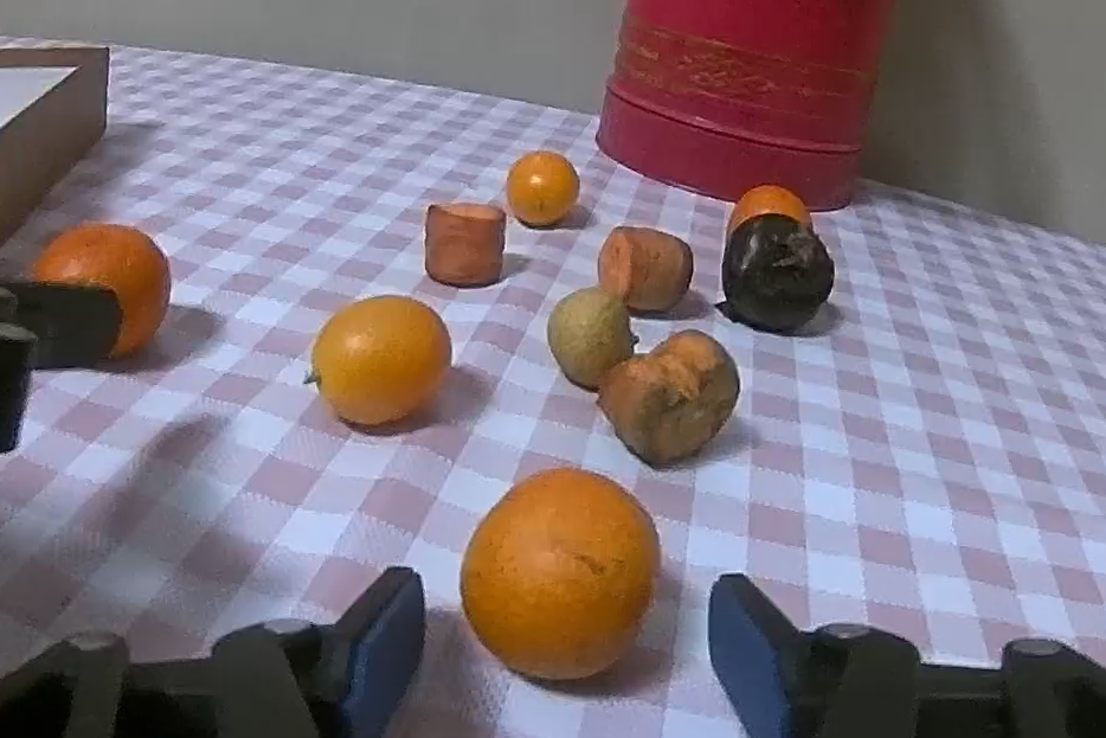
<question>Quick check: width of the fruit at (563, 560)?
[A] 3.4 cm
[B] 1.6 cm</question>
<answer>[A] 3.4 cm</answer>
